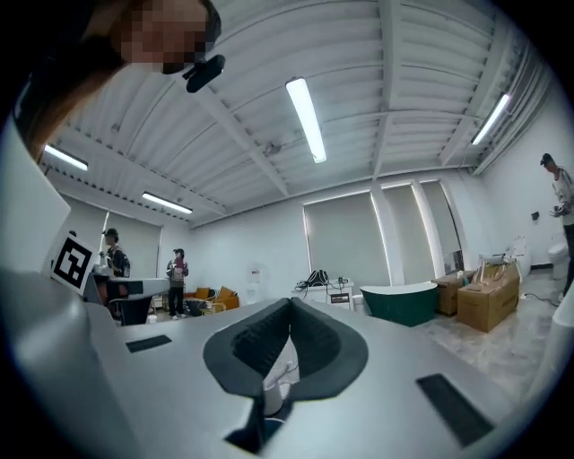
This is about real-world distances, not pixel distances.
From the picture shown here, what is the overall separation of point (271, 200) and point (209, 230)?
3.297 m

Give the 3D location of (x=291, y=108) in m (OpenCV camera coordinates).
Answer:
(0.045, -1.980, 1.799)

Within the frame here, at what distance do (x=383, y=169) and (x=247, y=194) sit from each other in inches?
160.30

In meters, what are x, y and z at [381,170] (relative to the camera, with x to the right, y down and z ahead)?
(2.568, -1.606, 3.131)

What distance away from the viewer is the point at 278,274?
3945 mm

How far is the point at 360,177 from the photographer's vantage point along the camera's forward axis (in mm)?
3344

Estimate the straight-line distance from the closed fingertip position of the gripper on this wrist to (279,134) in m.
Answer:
2.877

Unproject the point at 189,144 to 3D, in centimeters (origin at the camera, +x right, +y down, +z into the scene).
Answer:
(-198.3, -169.7, 210.7)

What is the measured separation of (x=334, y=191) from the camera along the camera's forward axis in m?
3.985

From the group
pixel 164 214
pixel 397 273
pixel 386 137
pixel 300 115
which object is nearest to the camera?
pixel 300 115

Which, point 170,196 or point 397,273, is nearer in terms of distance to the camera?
point 397,273

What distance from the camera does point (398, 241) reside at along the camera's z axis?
119.61 inches

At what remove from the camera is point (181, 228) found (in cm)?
530.6

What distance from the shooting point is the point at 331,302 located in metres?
2.514

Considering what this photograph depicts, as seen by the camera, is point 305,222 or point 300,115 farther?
point 305,222

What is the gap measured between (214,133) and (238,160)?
0.813 metres

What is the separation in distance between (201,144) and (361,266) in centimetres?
471.6

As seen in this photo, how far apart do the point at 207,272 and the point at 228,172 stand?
4105mm

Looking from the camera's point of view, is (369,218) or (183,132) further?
(369,218)

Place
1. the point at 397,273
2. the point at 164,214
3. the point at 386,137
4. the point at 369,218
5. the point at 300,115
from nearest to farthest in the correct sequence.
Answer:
the point at 300,115
the point at 386,137
the point at 397,273
the point at 369,218
the point at 164,214

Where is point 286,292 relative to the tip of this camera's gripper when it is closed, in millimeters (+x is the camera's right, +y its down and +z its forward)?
(-44, 1810, 3632)

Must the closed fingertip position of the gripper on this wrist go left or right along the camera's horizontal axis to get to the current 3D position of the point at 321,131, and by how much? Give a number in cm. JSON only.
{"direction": "right", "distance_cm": 65.2}

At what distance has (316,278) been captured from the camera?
9.782 feet

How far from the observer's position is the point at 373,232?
11.031ft

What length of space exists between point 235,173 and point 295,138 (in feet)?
6.181

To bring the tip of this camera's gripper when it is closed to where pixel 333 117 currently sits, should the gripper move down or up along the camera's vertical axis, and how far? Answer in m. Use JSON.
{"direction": "up", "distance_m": 2.053}

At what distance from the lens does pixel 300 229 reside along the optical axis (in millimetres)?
4060
